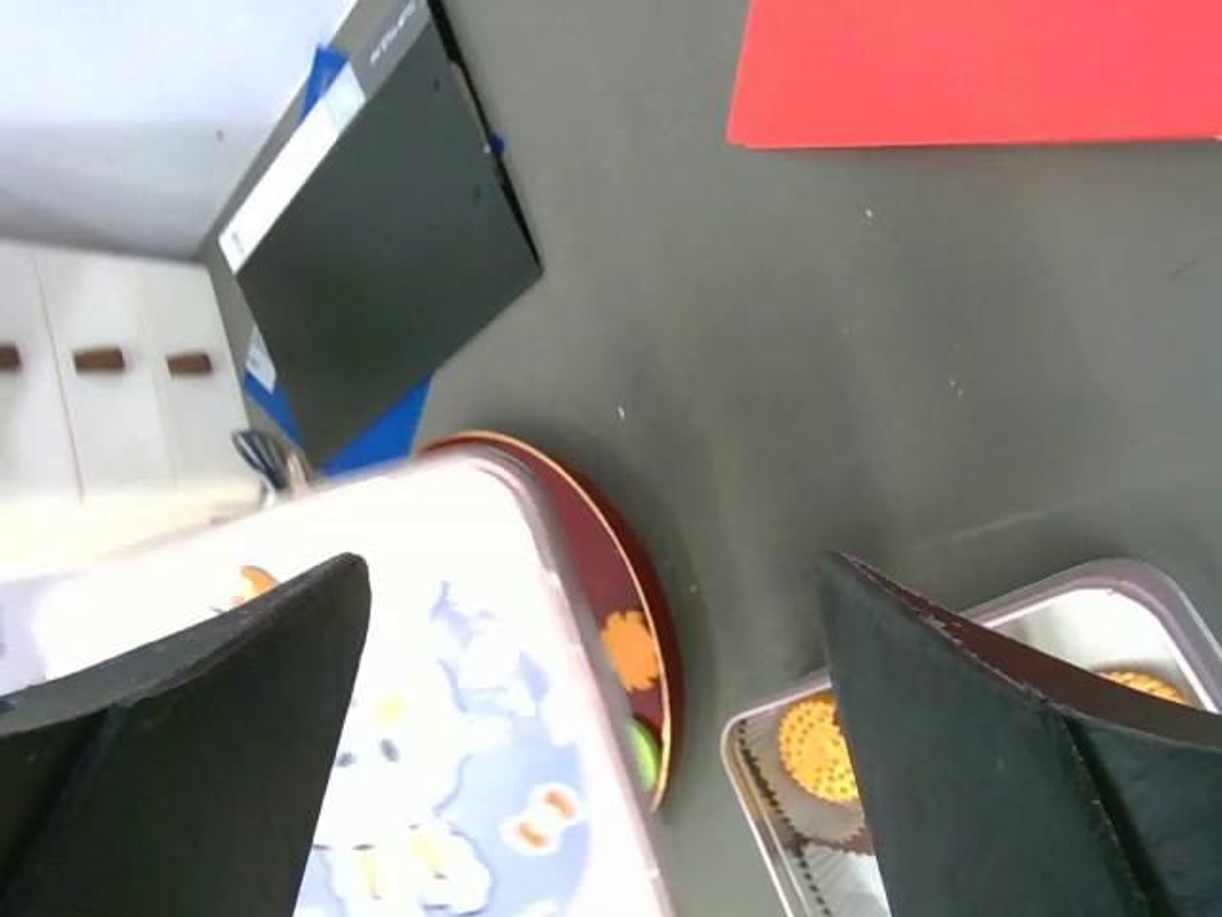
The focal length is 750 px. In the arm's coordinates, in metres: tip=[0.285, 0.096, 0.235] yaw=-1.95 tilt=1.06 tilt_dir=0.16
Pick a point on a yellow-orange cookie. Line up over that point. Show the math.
Yellow-orange cookie: at (816, 763)
Going straight down, the gripper lands at: (953, 504)
Offset right in the image ≈ -0.053 m
Offset up in the image ≈ -0.121 m
Image right, in the arm's axes = (cos(yaw), sin(yaw)) = (cos(-1.95), sin(-1.95)) = (-0.370, -0.929)
Image up, in the arm's axes = (-sin(yaw), cos(yaw)) = (0.929, -0.370)
Move = offset right * image right + offset up * image up = -0.053 * (-0.370, -0.929) + (-0.121) * (0.929, -0.370) = (-0.093, 0.094) m
Goal = tip + move = (0.285, 0.096) + (-0.093, 0.094) = (0.192, 0.190) m
Length of the move = sqrt((-0.093)^2 + 0.094^2) = 0.132 m
Lined up before moving (within 0.02 m)? 0.132 >= 0.02, so no
